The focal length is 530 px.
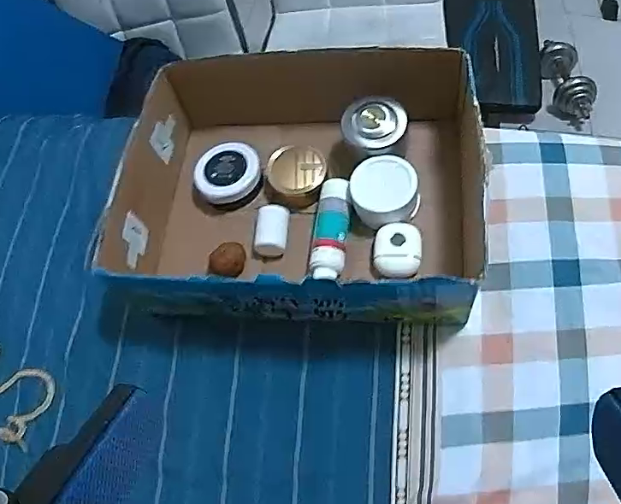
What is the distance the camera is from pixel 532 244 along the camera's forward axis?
0.479m

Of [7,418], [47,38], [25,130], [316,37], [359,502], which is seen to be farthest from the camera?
[316,37]

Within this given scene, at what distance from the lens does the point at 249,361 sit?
0.479m

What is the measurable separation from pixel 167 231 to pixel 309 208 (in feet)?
0.511

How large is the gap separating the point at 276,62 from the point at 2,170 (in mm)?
411

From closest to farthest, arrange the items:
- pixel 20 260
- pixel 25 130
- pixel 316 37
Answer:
pixel 20 260 → pixel 25 130 → pixel 316 37

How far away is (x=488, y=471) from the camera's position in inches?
15.68

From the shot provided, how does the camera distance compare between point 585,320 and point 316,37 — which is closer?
point 585,320

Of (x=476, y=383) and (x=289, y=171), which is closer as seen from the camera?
(x=476, y=383)

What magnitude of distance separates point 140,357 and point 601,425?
0.470 metres

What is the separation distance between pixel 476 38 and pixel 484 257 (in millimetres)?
1206

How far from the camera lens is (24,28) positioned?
2.624 ft

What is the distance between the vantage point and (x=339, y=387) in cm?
45.5

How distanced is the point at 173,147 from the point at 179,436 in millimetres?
307

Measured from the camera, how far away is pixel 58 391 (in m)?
0.496

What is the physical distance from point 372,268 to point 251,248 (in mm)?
123

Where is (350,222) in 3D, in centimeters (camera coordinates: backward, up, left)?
(-51.8, 2.9, -3.9)

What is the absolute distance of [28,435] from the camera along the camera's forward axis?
48.0cm

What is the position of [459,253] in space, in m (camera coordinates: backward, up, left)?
(-0.484, -0.002, -0.141)

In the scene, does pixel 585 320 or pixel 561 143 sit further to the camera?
pixel 561 143

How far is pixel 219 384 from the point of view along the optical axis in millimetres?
474

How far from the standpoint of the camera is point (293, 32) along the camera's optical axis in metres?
1.096

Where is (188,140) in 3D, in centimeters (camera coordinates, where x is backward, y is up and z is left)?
(-60.1, 13.0, 14.6)
